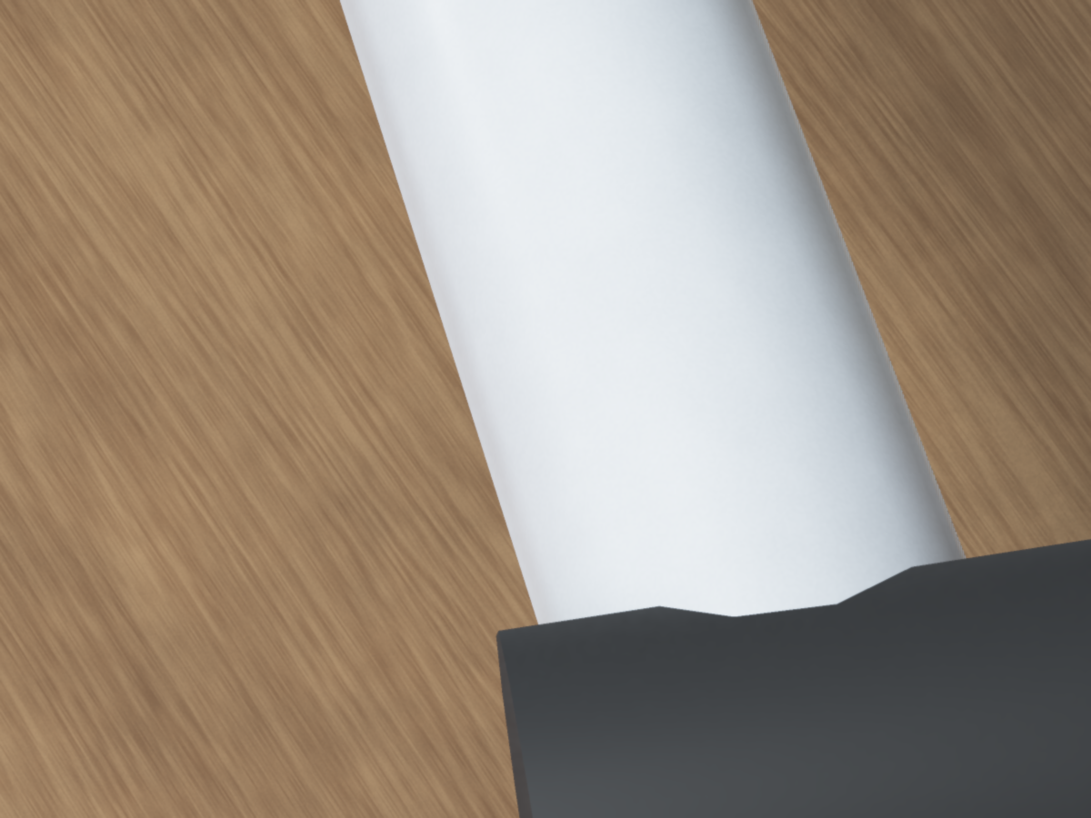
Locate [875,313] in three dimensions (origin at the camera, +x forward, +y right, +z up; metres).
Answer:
(1.233, 0.098, 0.029)

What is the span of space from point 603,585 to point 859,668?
2.01 inches

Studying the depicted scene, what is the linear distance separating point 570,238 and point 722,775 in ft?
0.354

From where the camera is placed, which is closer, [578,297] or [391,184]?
[578,297]

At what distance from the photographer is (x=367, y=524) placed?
1213mm

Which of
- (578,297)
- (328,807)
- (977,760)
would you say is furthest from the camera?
(328,807)

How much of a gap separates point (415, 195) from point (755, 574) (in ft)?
0.363

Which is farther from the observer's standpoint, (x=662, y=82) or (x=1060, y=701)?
(x=662, y=82)

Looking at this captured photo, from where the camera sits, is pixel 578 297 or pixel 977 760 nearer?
pixel 977 760

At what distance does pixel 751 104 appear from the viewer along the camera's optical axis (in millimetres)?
698

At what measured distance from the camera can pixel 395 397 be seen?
4.021 ft

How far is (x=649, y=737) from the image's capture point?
24.27 inches

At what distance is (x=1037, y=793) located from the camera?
2.005 feet

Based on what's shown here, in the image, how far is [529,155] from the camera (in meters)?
0.689

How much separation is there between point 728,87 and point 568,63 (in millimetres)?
27

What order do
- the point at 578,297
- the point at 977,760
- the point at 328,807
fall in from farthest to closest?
the point at 328,807 > the point at 578,297 > the point at 977,760

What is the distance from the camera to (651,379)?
0.661 metres

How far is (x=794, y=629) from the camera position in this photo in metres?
0.631

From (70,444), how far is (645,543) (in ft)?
1.940

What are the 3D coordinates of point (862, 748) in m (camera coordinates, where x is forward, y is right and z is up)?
(0.613, 0.047, -0.050)

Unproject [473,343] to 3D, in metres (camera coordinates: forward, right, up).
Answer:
(0.692, -0.012, 0.011)

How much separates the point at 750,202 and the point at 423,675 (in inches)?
20.96

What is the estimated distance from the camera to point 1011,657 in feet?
2.041
